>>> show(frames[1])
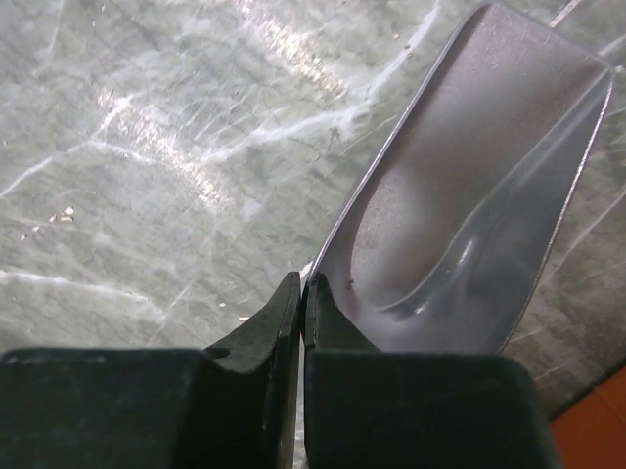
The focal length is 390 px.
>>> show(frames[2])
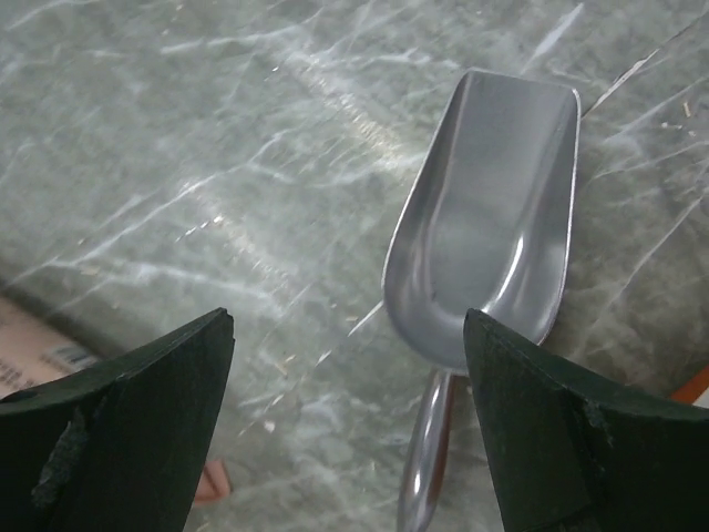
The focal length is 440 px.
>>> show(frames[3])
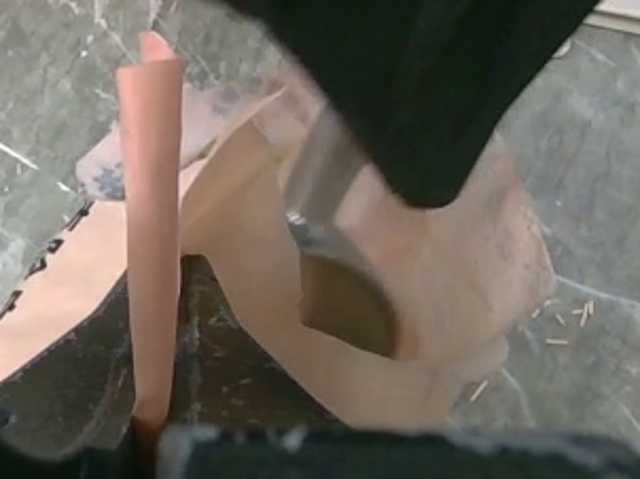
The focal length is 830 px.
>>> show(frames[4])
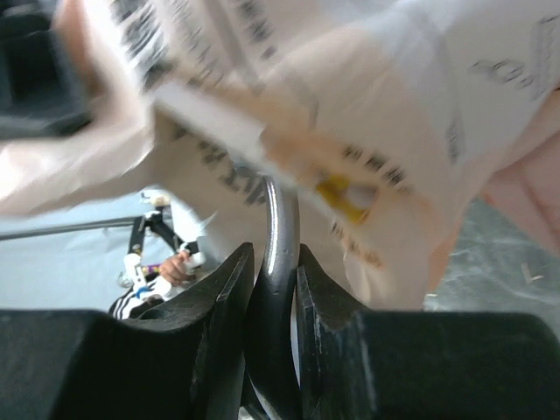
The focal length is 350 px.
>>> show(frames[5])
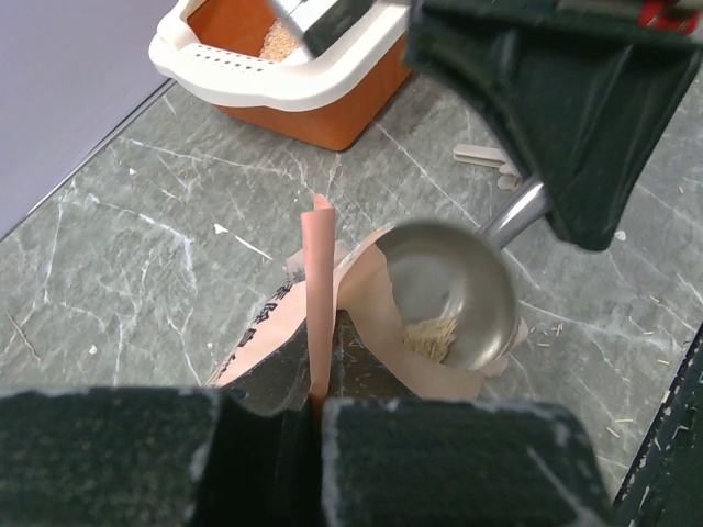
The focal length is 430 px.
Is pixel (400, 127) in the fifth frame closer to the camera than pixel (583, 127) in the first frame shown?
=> no
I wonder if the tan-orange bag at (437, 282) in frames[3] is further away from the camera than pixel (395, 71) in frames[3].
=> yes
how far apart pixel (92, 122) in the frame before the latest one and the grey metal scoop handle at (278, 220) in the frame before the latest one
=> 2.6 inches
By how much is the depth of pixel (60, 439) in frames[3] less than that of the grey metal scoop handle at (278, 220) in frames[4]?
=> 1.9 inches
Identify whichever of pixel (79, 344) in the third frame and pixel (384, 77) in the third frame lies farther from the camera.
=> pixel (384, 77) in the third frame
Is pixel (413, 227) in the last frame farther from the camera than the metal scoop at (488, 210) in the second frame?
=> no
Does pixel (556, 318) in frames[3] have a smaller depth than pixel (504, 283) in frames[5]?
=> no
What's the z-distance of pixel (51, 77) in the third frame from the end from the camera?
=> 17.2 inches
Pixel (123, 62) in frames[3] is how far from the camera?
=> 17.2 inches
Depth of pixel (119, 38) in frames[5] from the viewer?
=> 24.2 inches
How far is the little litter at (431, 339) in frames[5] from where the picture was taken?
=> 8.2 inches
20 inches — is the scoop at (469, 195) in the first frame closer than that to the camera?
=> yes
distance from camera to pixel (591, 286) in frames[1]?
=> 6.8 inches
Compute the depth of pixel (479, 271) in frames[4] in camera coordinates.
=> 8.2 inches
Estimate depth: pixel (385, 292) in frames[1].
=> 6.6 inches
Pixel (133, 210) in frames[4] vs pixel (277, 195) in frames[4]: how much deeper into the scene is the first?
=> 96.4 inches
